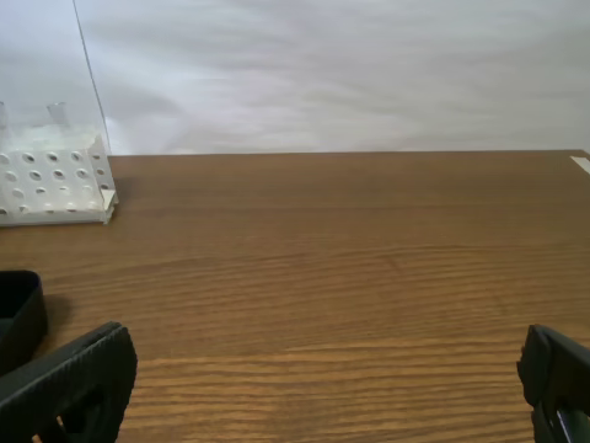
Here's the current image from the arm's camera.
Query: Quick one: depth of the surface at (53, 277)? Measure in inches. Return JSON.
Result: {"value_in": 15.2}
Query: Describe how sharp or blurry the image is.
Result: slightly soft and low-resolution
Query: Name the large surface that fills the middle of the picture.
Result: a brown wood-grain tabletop
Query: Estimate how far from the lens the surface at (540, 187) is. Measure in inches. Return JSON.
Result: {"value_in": 21.4}
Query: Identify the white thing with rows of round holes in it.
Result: It looks like a perforated white rack or holder.
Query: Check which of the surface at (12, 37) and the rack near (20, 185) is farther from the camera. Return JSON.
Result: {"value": "surface at (12, 37)"}
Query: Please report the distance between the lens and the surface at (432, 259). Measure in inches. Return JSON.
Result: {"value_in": 16.1}
